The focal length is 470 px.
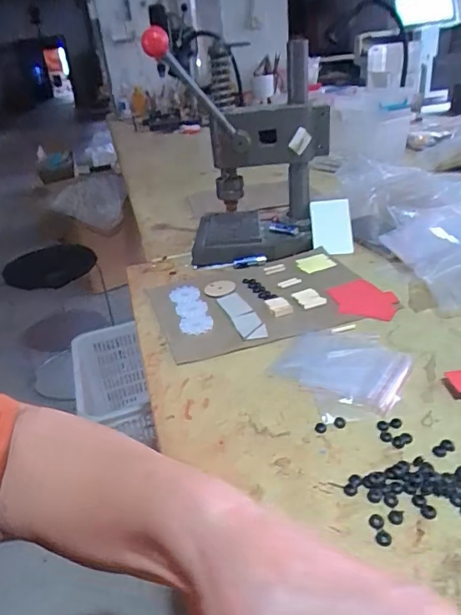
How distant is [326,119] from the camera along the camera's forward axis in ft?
2.221

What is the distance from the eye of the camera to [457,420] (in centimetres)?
39.1

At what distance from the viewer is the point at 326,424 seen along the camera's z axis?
1.318 ft

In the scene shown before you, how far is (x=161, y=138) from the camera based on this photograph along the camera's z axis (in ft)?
7.069

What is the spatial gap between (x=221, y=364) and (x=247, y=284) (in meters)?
0.178

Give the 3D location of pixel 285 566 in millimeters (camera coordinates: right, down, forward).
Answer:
(18, 87, 156)

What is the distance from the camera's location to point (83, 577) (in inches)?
42.53

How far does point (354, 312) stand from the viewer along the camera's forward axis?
56.0 centimetres

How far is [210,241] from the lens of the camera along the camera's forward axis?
2.446 feet

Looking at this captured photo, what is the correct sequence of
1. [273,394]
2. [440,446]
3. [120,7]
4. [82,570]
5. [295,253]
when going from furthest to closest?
[120,7] → [82,570] → [295,253] → [273,394] → [440,446]

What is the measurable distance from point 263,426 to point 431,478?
13.6cm

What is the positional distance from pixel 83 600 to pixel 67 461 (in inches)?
39.91

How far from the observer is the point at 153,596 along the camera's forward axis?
1.071 meters

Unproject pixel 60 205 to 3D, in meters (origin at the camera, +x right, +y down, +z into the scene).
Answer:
(-0.819, -0.493, 2.256)

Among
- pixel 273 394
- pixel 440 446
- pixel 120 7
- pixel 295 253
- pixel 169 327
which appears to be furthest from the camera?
pixel 120 7

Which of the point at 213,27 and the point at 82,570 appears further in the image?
the point at 213,27

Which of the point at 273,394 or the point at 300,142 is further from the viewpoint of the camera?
the point at 300,142

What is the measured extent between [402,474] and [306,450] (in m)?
0.074

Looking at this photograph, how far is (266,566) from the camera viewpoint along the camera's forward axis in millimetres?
159

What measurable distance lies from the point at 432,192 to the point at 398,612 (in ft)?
2.343

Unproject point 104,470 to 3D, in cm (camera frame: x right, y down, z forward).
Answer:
(-6.7, 8.7, 25.0)

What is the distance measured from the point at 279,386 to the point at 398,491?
148mm

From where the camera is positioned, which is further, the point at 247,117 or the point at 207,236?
the point at 207,236
